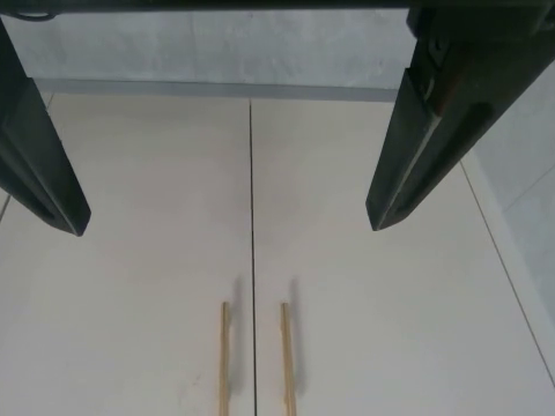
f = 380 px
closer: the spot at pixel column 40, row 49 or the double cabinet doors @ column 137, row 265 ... double cabinet doors @ column 137, row 265
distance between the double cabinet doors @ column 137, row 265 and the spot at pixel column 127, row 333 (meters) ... 0.10
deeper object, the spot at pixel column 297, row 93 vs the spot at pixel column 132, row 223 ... spot at pixel column 297, row 93
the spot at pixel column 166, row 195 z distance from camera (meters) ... 0.65
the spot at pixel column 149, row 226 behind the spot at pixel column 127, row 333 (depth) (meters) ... 0.10
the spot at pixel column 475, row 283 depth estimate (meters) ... 0.61
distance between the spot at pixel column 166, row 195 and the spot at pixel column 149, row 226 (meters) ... 0.07
